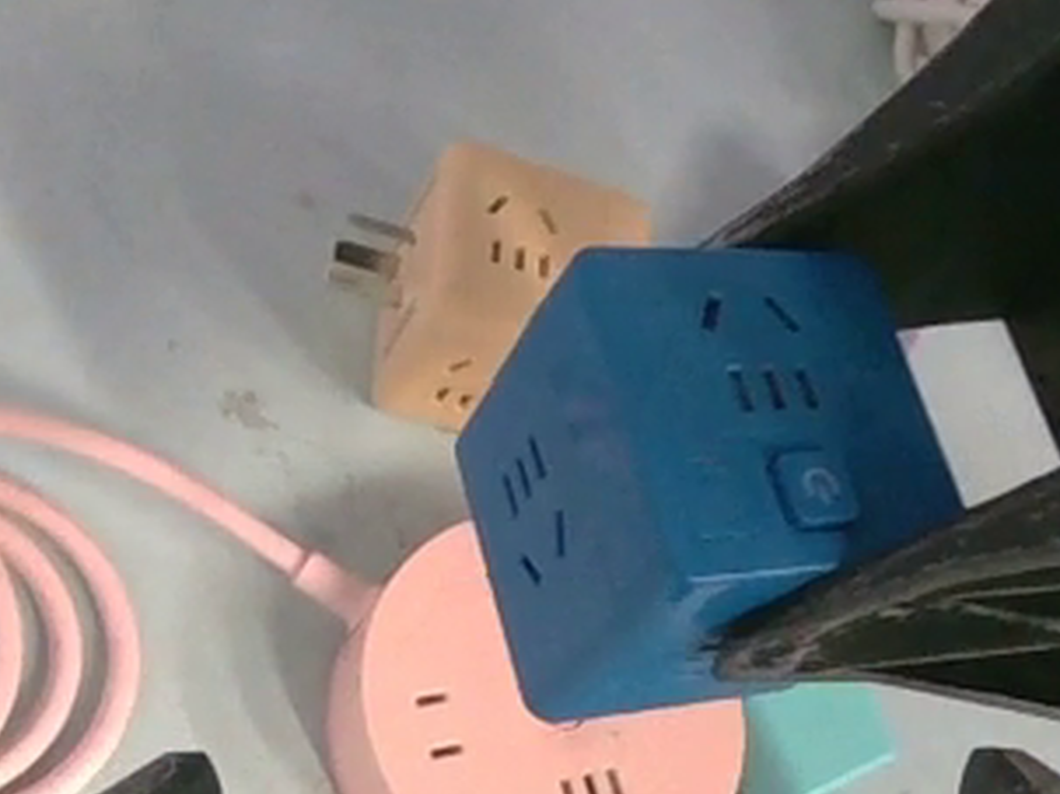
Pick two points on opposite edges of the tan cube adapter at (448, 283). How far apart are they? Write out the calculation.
Physical size: about 6.7 cm
Opposite edges: (374, 358), (560, 172)
Size in pixels = sqrt((560 - 374)^2 + (358 - 172)^2) = 263 px
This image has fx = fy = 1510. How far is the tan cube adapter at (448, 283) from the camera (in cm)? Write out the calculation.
Distance = focal length * physical size / size in pixels = 1510 * 6.7 / 263 = 38.5 cm
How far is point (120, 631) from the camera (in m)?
0.344
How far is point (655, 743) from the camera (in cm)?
36.8
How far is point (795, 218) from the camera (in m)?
0.254
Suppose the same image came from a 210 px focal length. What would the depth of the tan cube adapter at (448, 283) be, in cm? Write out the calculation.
Distance = focal length * physical size / size in pixels = 210 * 6.7 / 263 = 5.3 cm
